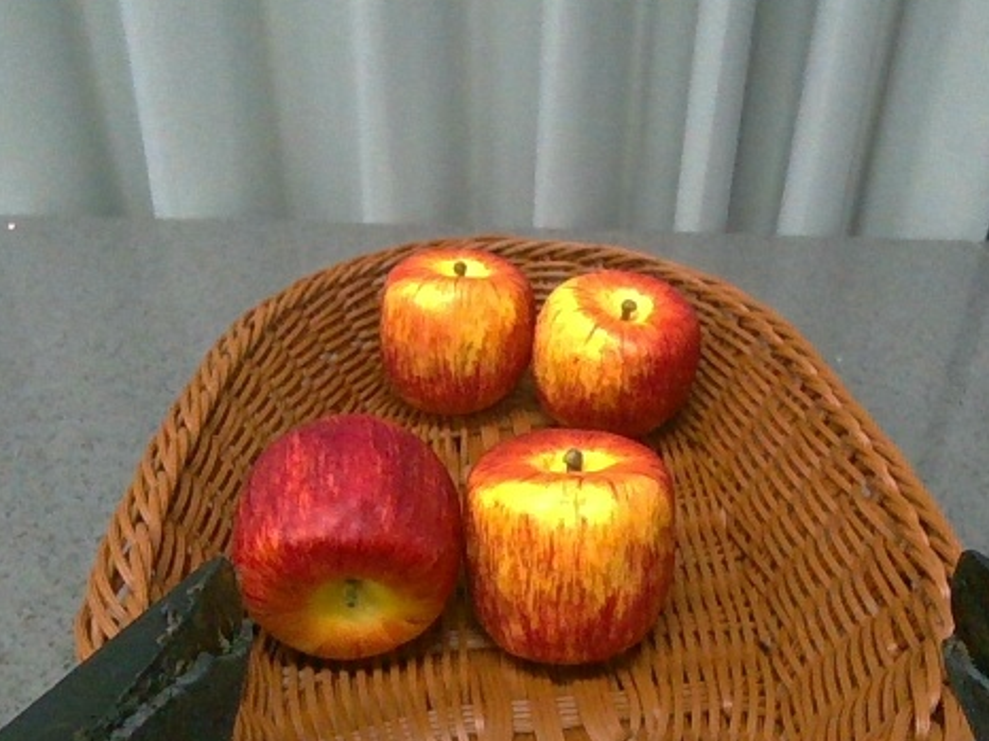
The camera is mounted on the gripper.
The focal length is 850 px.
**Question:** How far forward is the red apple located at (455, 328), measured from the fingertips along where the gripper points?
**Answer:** Roughly 9.6 in.

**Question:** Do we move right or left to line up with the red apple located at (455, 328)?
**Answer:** Left.

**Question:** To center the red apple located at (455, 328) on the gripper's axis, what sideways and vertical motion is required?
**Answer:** Left: 1.1 in, down: 3.4 in.

